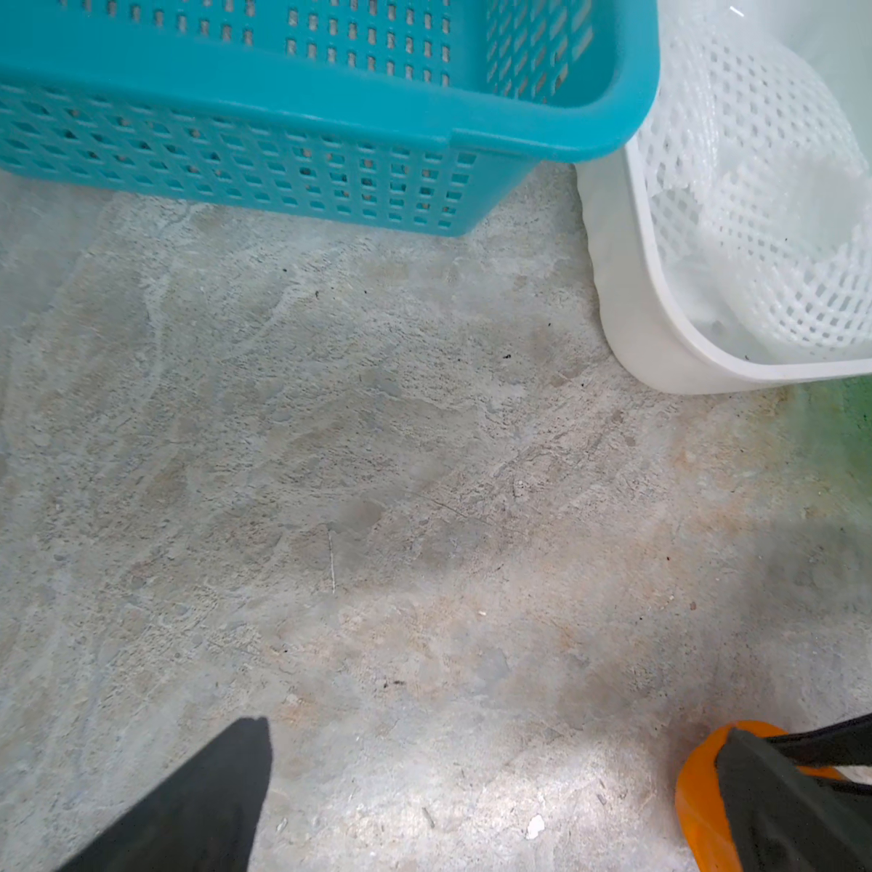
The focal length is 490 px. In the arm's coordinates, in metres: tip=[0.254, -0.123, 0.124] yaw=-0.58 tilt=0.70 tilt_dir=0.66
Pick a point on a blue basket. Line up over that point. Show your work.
Blue basket: pixel (378, 113)
Going straight down, the gripper lands at: (431, 640)
Gap right in the image ~ -0.029 m
Gap up in the image ~ 0.133 m
Image right, in the arm's axes = (cos(yaw), sin(yaw)) = (cos(-0.58), sin(-0.58)) = (0.836, -0.548)
Image up, in the arm's axes = (-sin(yaw), cos(yaw)) = (0.548, 0.836)
Move = gap right * image right + gap up * image up = -0.029 * (0.836, -0.548) + 0.133 * (0.548, 0.836) = (0.049, 0.127) m
New position = tip + move = (0.254, -0.123) + (0.049, 0.127) = (0.303, 0.004) m
Distance to move = sqrt(0.049**2 + 0.127**2) = 0.136 m
Already lined up (within 0.02 m)? 0.136 >= 0.02, so no
